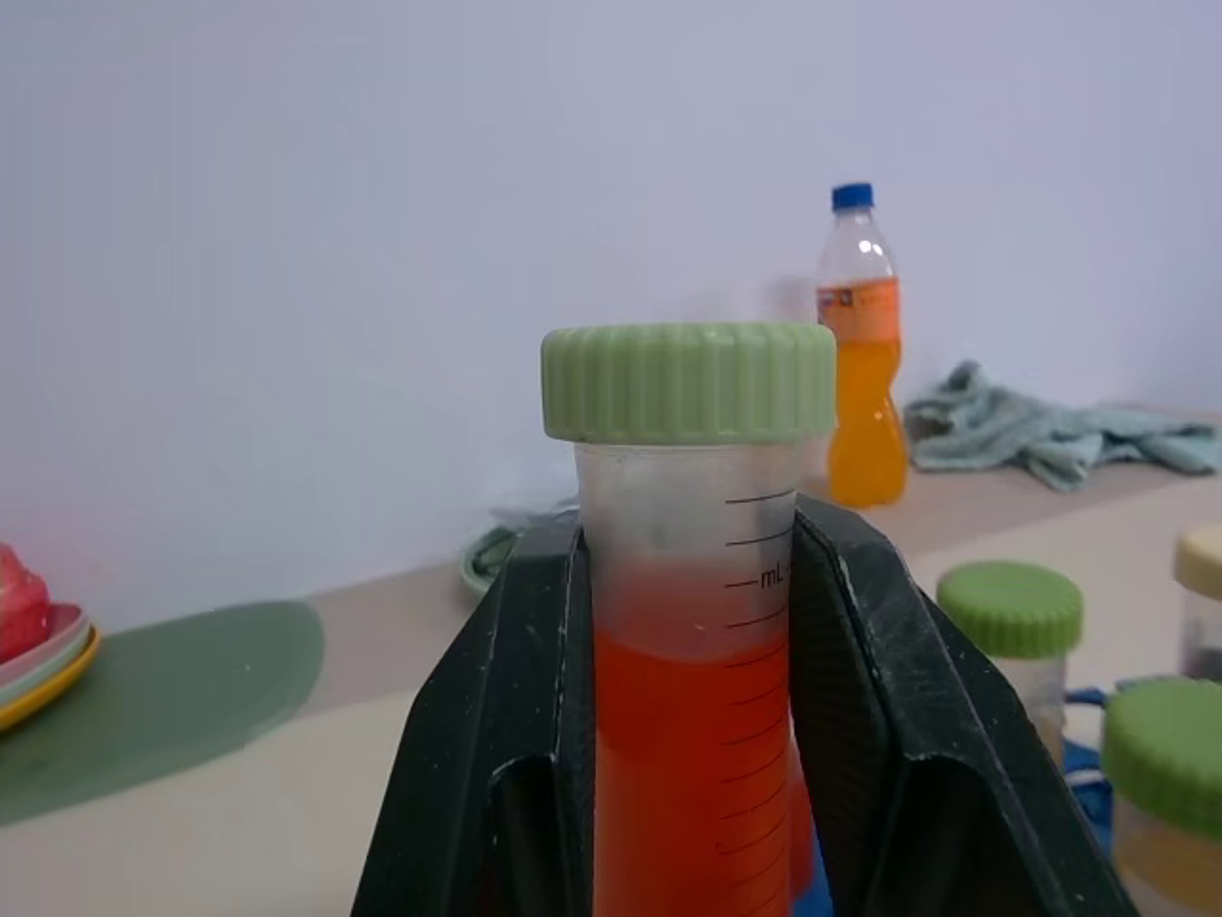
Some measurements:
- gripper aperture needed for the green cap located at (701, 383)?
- approx. 1.2 centimeters
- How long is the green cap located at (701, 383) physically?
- approx. 3.2 centimeters
